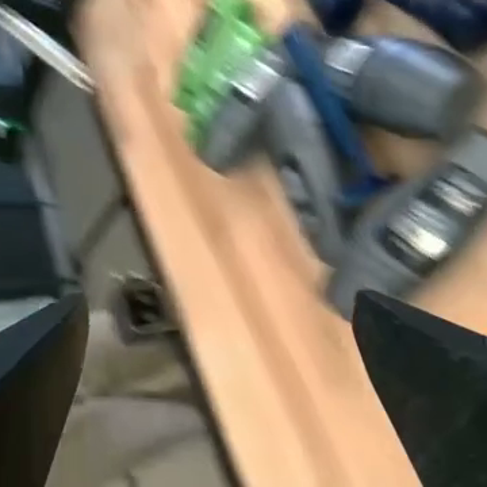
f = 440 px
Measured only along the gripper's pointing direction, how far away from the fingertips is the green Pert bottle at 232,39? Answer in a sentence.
I'd say 26.2 cm.
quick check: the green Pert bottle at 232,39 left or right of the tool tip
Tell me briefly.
From what I can see, right.
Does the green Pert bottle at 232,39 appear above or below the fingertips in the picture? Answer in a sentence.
In the picture, the green Pert bottle at 232,39 is above the fingertips.
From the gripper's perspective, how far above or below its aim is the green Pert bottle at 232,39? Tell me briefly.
Estimate: 8.2 cm up.
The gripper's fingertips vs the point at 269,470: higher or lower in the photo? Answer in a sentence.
The gripper's fingertips are higher in the photo.
